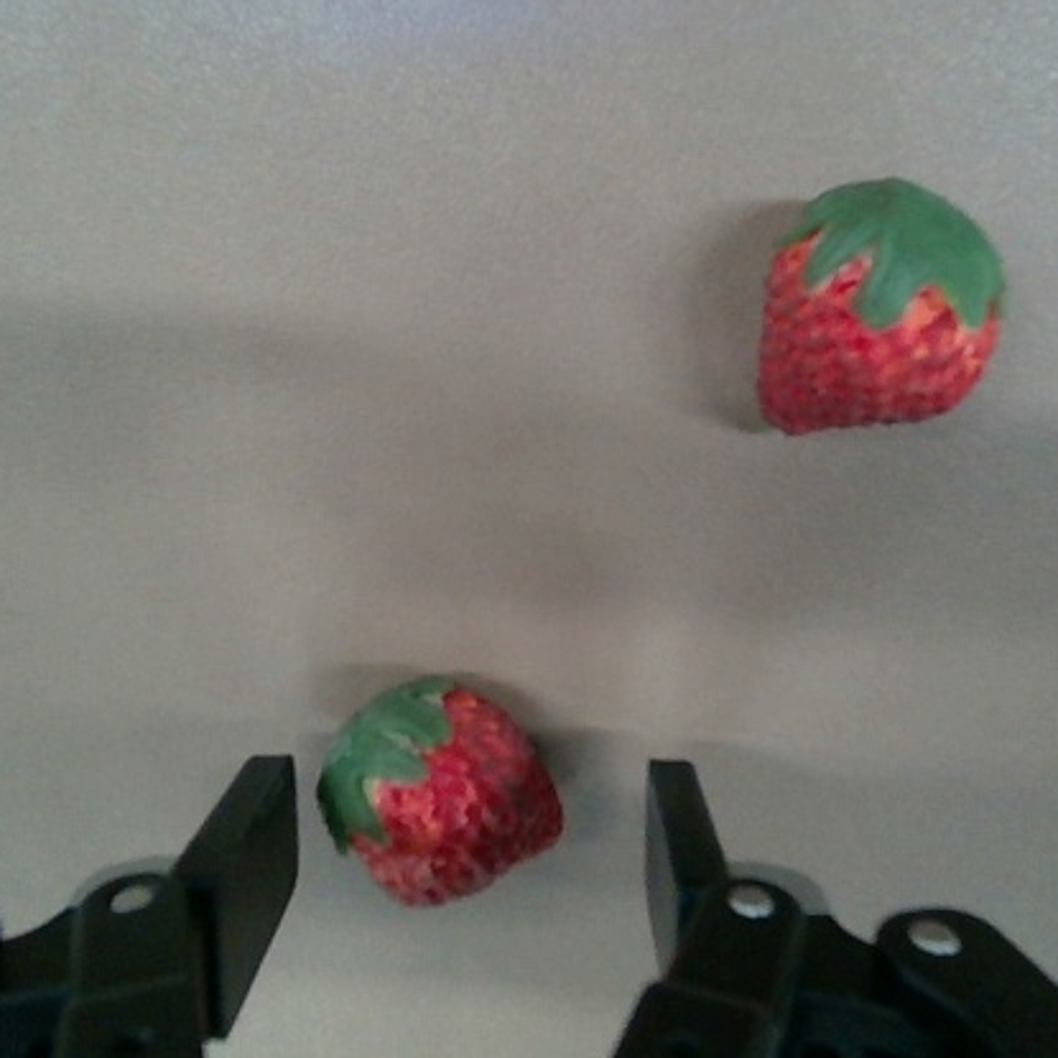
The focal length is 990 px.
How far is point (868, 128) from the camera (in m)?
0.14
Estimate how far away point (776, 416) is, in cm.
13.5
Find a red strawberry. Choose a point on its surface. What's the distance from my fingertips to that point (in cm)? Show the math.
Where the fingertips would meet: pixel (476, 809), depth ≈ 16.4 cm
Red strawberry: pixel (437, 789), depth ≈ 14.3 cm
Ahead = object depth − fingertip depth = 14.3 − 16.4 = -2.1 cm
Right of the fingertips ≈ -0.4 cm
Down from the fingertips ≈ -1.1 cm
Distance = √(ahead² + right² + down²) = √((-2.1)² + (-0.4)² + (-1.1)²) = 2.4 cm
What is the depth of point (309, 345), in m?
0.15
